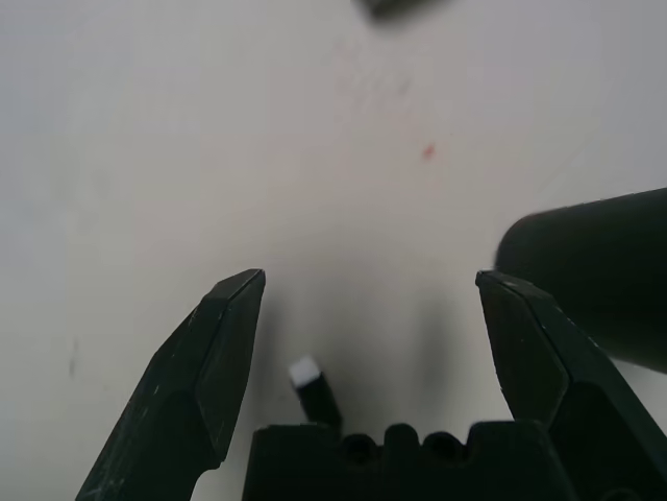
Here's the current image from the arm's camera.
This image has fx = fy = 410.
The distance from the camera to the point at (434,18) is 18cm.
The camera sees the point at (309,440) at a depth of 6cm.
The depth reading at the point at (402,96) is 18cm.
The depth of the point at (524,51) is 20cm.
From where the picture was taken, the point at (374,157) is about 17cm away.
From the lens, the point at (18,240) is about 13cm away.
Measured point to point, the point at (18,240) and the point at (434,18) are 18cm apart.
